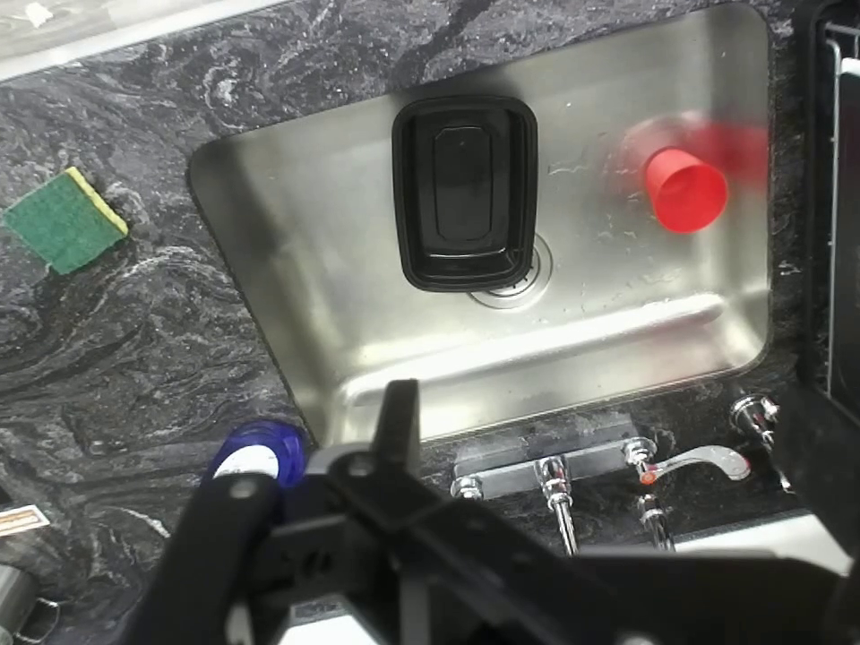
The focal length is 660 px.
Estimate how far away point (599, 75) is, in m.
0.69
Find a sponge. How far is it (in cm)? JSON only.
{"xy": [64, 223], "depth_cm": 60.4}
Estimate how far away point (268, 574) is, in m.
0.10
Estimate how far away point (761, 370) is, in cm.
76.8
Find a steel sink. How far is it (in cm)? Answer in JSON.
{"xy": [312, 216], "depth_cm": 76.0}
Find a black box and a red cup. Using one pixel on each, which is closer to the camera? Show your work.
Black box: pixel (465, 193), depth ≈ 75.6 cm
Red cup: pixel (687, 189), depth ≈ 67.5 cm
Compare the depths: 67.5 < 75.6
Closer: red cup
